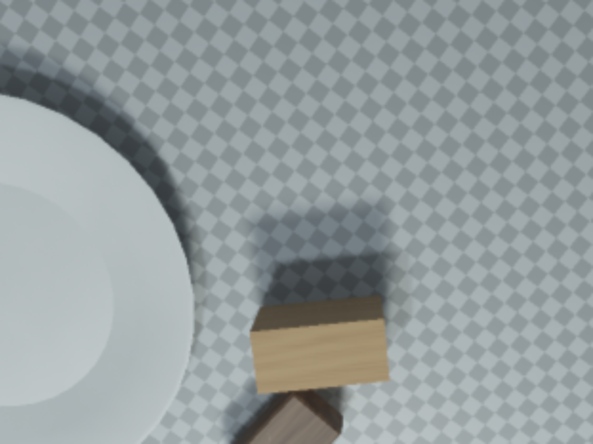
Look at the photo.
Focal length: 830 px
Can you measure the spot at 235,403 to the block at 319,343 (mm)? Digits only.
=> 87
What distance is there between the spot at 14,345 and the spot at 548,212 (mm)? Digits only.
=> 301
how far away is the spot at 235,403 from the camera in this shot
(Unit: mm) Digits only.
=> 469
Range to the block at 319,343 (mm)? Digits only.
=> 409
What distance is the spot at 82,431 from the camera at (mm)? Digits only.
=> 464
